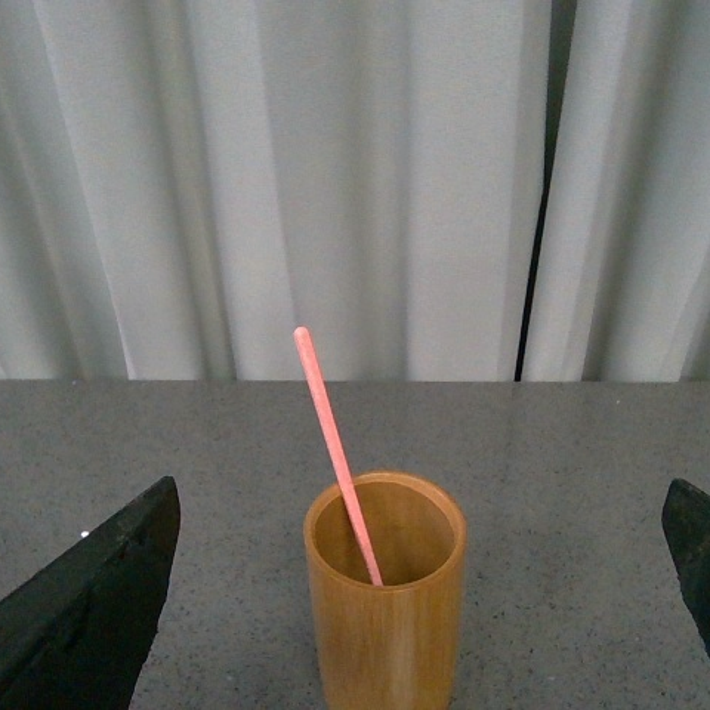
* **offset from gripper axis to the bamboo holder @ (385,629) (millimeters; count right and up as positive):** [3, -176]
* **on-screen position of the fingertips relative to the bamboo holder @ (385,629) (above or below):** above
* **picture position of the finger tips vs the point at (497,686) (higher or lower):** higher
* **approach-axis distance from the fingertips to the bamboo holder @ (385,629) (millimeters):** 100
